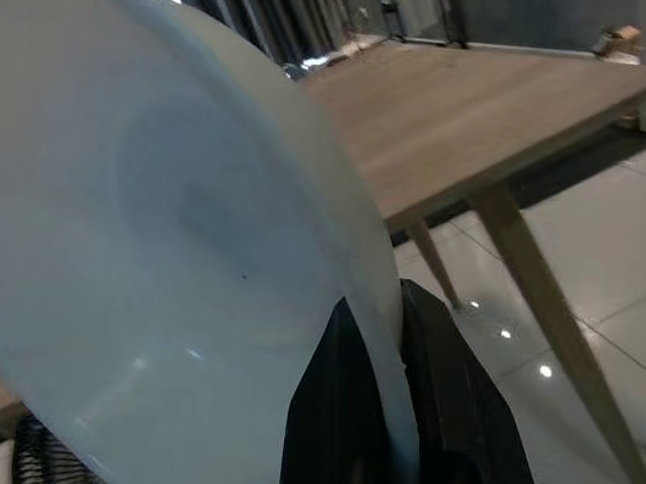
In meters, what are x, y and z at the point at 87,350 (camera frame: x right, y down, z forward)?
(-0.081, 0.037, 0.170)

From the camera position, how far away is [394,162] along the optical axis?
46.4 cm

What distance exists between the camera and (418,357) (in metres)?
0.072

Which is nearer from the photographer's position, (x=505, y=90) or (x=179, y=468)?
(x=179, y=468)

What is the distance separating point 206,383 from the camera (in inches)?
6.47

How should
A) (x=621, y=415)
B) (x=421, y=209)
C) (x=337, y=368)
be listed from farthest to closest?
(x=621, y=415), (x=421, y=209), (x=337, y=368)

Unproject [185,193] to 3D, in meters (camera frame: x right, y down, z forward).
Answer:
(-0.039, -0.014, 0.141)

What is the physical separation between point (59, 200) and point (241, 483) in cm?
10.2

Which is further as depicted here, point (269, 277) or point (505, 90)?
point (505, 90)

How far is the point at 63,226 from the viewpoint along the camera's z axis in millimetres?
159

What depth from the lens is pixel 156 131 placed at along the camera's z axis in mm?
128

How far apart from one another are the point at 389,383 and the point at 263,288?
0.081 m

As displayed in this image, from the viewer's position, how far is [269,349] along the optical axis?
15.2 cm

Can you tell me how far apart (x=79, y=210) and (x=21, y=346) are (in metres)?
0.051

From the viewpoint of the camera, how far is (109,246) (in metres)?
0.164

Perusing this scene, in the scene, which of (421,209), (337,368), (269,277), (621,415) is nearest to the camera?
(337,368)

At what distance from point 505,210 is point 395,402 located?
1.650 ft

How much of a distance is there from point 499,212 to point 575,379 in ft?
0.895

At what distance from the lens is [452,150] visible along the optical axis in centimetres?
43.9

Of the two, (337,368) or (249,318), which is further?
(249,318)

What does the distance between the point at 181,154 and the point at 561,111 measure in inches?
15.35

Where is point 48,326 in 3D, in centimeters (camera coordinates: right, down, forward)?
(-9.2, 2.8, 16.7)

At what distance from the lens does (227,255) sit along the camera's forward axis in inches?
5.83
